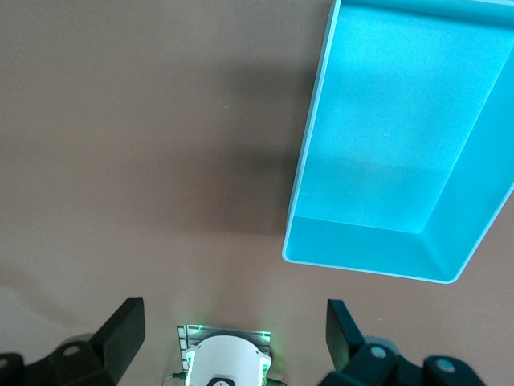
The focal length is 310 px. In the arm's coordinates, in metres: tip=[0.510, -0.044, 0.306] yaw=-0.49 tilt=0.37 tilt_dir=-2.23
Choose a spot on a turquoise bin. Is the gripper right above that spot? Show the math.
Turquoise bin: pixel (404, 181)
Spot straight below the gripper: (262, 134)
Gap right in the image ≈ 0.210 m
Gap up in the image ≈ -0.068 m
Image right, in the arm's axes = (cos(yaw), sin(yaw)) = (cos(-0.49), sin(-0.49)) = (0.882, -0.471)
Image up, in the arm's axes = (-sin(yaw), cos(yaw)) = (0.471, 0.882)
Move = gap right * image right + gap up * image up = 0.210 * (0.882, -0.471) + (-0.068) * (0.471, 0.882) = (0.153, -0.159) m
Goal = tip + move = (0.510, -0.044) + (0.153, -0.159) = (0.663, -0.203) m
Length of the move = sqrt(0.153^2 + (-0.159)^2) = 0.221 m
Lined up (within 0.02 m)? 0.221 >= 0.02, so no
